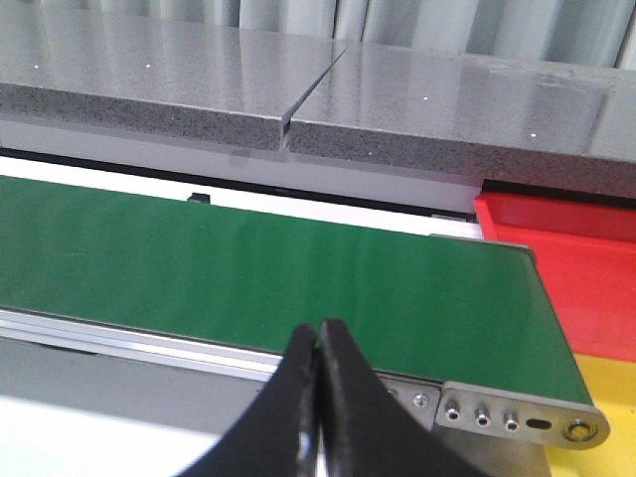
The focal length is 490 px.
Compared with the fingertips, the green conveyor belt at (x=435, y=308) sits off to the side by 7 centimetres to the right.
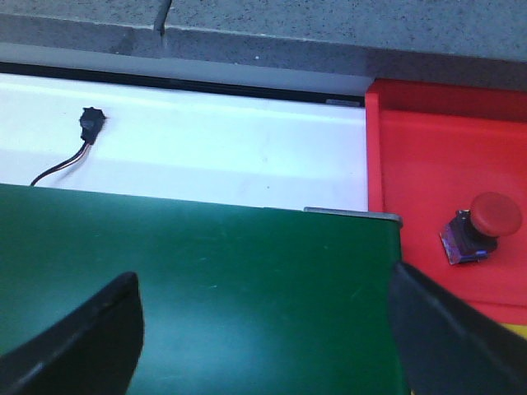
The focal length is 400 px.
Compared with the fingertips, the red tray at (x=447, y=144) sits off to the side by 20 centimetres to the right.
